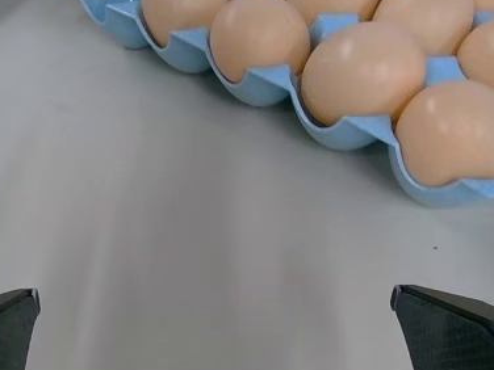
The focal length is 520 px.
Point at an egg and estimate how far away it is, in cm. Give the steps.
Pixel: (457, 126)
Endpoints: (449, 81), (463, 177)
Size in the image = sqrt((463 - 449)^2 + (177 - 81)^2) = 97 px
True size ≈ 3.5 cm
Distance from the camera = focal length * true size / size in the image = 520 * 3.5 / 97 = 18.8 cm
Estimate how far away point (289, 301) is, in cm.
18.0
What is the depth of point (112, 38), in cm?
29.6
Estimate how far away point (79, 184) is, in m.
0.23
